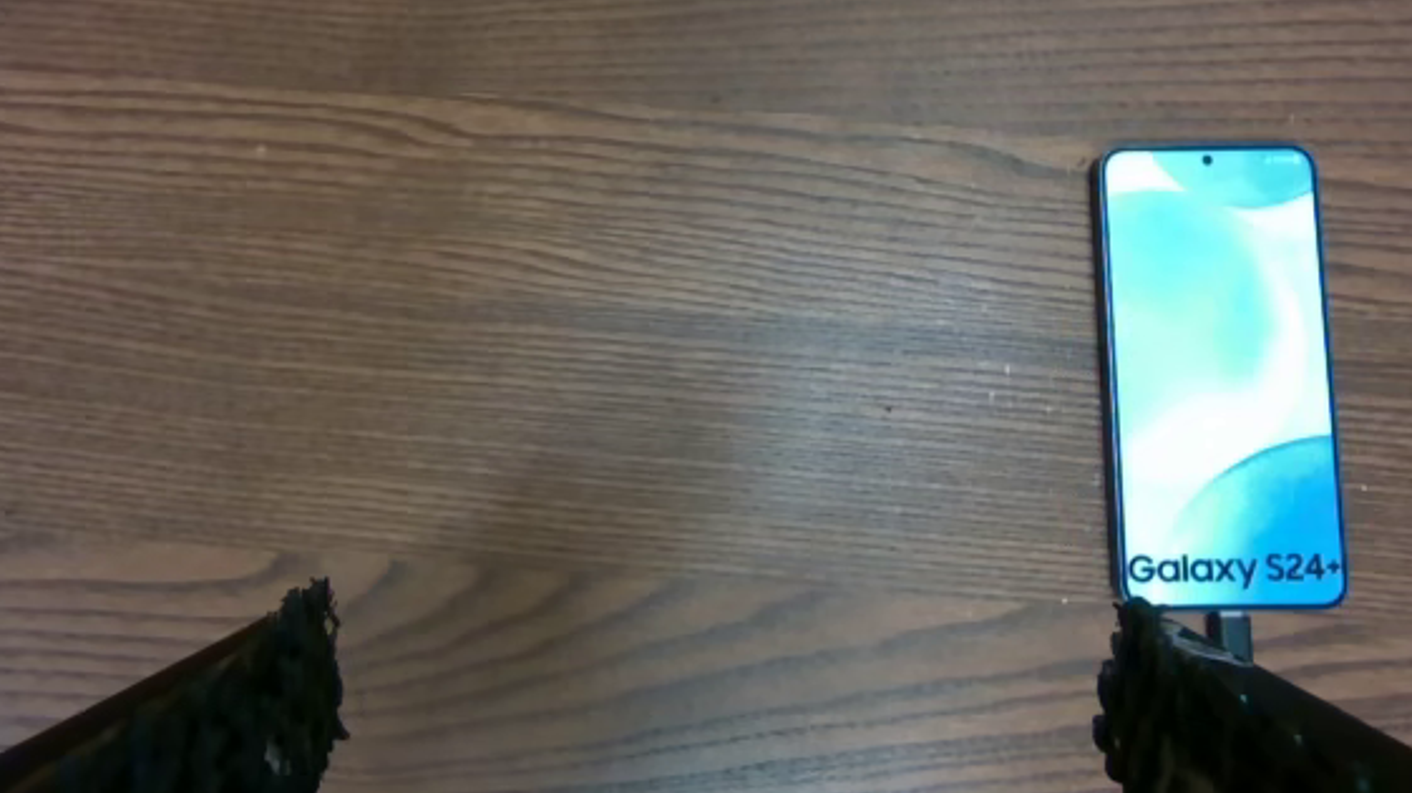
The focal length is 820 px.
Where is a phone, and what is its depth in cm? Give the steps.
Pixel: (1214, 308)
Edge pixels: (1198, 146), (1234, 607)
Span in the image = √((1234 - 1198)² + (607 - 146)²) = 462 px
True span ≈ 15.7 cm
Depth = focal length × true span / span in the image = 820 × 15.7 / 462 = 27.9 cm
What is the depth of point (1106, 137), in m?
0.290
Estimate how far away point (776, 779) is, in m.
0.269
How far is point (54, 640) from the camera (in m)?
0.272
